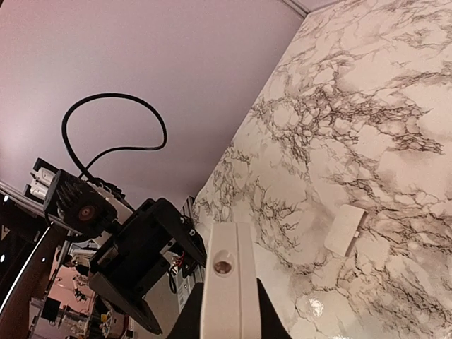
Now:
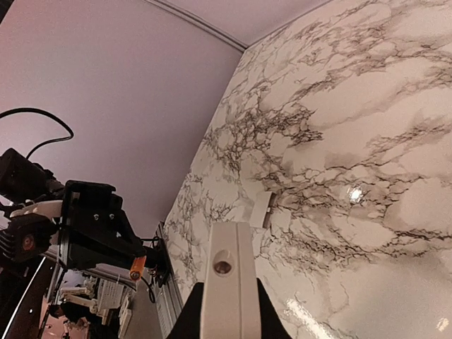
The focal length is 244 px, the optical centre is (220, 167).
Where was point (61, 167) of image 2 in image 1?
[82, 127]
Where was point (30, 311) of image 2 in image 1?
[43, 259]
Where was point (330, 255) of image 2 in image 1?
[438, 319]
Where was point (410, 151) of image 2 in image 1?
out of view
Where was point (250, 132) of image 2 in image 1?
[324, 114]
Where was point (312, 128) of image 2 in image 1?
[426, 134]
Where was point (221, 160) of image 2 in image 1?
[278, 142]
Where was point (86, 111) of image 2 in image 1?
[115, 65]
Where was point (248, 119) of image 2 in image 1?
[321, 97]
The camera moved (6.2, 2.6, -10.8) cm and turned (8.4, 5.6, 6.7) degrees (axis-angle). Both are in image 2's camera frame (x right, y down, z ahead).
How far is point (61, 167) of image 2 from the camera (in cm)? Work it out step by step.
In image 1: (82, 127)
Lens distortion: too large to triangulate
Depth: about 72.0 cm
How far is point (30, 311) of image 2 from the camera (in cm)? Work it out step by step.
In image 1: (43, 259)
Lens distortion: too large to triangulate
Depth: about 315.2 cm
